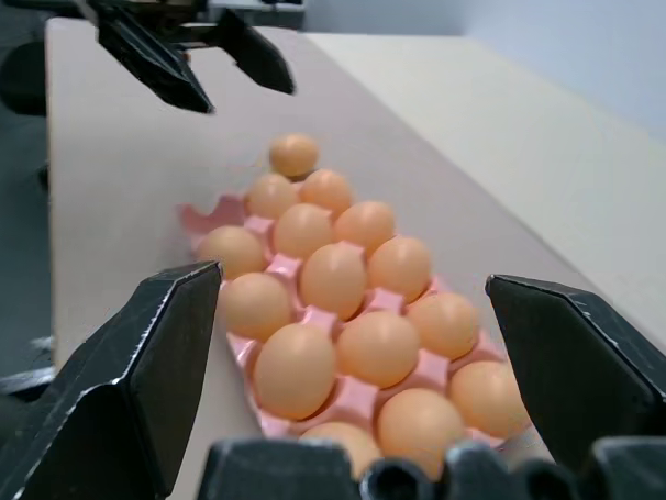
Depth check: which is nearer the camera, the surface at (484, 409) or the surface at (610, 421)?

The surface at (610, 421).

Camera distance of the surface at (346, 365) (centimetres)?

21.5 cm.

is the surface at (609, 281) behind the surface at (378, 366) depth-wise
Yes or no?

Yes.

Quick one: depth of the surface at (312, 434) (centimetres)?

18.3 cm.

Between the surface at (346, 365) and the surface at (378, 366), how far is it (centimetres)?

1.6 cm.

Need depth of the surface at (259, 429) from the camera. [centimetres]

21.6 cm.

The surface at (312, 434) and the surface at (259, 429): distance (centimetres)?

4.5 cm.

